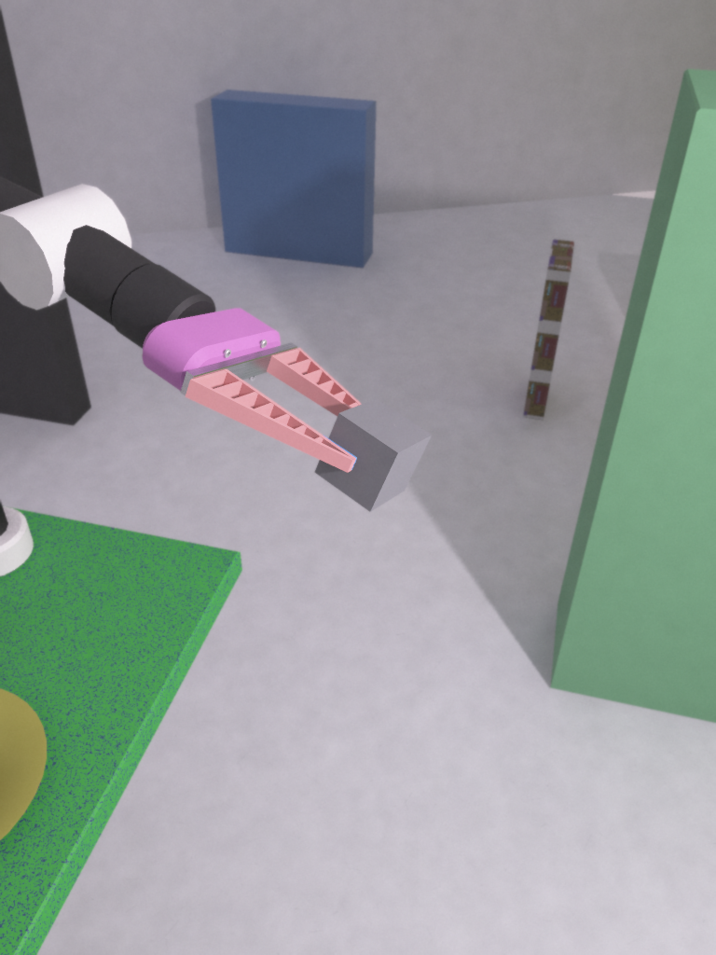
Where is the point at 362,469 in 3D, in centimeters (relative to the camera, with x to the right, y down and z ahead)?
(0.2, -0.4, 41.9)

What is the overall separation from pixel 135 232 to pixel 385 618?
8.984ft

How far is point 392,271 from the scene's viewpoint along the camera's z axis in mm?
3585

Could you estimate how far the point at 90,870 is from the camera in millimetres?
1456

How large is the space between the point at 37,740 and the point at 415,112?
387.8 cm

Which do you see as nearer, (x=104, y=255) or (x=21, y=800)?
(x=104, y=255)

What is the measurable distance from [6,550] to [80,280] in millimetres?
385

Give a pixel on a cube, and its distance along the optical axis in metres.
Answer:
(376, 453), 0.412 metres

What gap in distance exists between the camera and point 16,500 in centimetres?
228.7

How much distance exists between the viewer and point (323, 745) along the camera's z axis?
166.7 centimetres

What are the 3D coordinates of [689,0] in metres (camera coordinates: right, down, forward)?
(1.631, -2.347, 3.934)

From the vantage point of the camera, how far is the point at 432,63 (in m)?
3.794

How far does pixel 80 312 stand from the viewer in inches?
127.00

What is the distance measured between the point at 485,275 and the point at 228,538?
1.982 m

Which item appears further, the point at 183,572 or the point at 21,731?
the point at 183,572

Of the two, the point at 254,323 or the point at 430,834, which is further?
the point at 430,834

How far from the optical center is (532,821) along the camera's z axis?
1.542 m

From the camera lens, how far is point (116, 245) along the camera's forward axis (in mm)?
481
